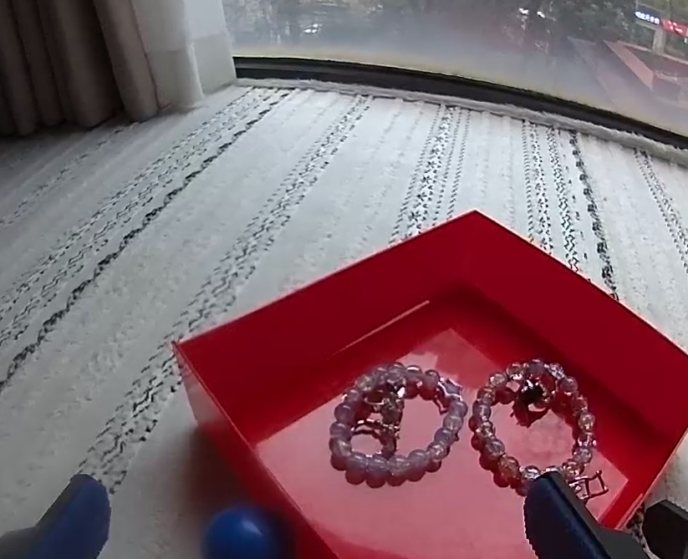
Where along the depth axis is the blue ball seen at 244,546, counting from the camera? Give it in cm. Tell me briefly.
Looks like 15.1 centimeters.
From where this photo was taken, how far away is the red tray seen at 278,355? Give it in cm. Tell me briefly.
Around 24.8 centimeters.
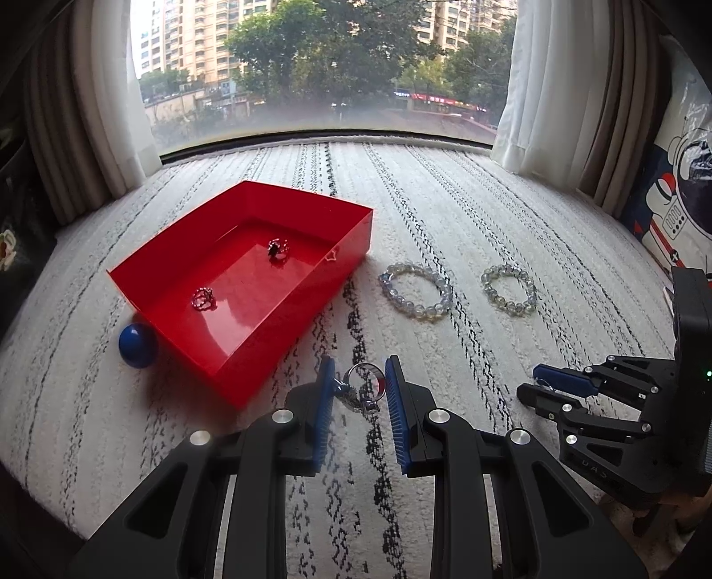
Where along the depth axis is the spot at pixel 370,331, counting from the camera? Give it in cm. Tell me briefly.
Looks like 21.8 centimeters.
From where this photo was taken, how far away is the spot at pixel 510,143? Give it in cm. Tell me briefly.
Around 52.4 centimeters.
